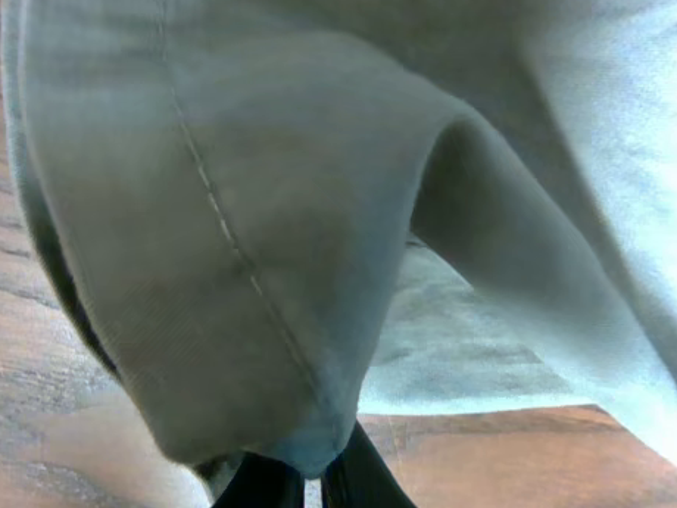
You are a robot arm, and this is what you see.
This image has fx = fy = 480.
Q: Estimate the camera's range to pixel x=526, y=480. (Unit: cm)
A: about 15.9 centimetres
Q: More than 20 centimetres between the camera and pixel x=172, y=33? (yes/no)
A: no
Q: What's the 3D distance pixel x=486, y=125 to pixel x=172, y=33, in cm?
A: about 7.0 centimetres
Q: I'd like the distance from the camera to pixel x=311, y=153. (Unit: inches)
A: about 4.0 inches
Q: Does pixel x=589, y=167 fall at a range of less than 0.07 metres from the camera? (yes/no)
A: no
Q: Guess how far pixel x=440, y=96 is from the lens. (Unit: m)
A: about 0.106 metres
